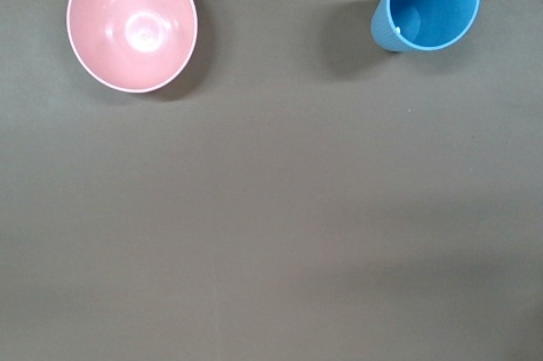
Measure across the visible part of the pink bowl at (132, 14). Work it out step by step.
True span: about 13.6 cm
Opposite edges: (66, 22), (197, 22)
Span in the image = 197 - 66 = 131 px
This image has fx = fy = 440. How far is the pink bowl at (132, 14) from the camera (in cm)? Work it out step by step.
Distance = focal length * true span / span in the image = 440 * 13.6 / 131 = 45.7 cm
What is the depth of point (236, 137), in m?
0.529
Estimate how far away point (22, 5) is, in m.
0.501
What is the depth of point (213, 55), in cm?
50.8
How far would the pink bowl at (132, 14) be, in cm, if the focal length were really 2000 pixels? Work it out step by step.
Distance = focal length * true span / span in the image = 2000 * 13.6 / 131 = 207.6 cm
